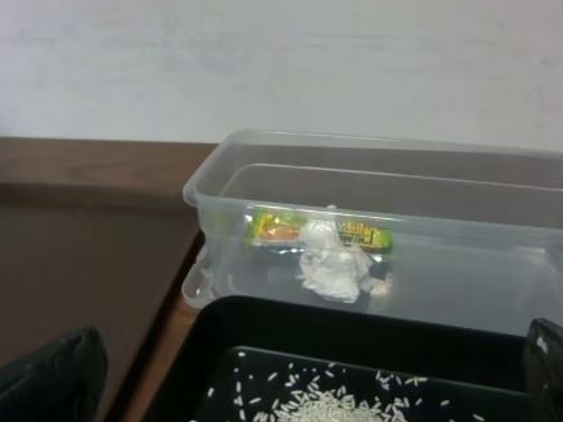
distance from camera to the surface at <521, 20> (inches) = 19
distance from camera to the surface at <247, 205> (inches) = 11
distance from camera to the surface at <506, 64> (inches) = 20
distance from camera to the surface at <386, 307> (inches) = 13
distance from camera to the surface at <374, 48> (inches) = 21
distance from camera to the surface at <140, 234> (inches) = 17
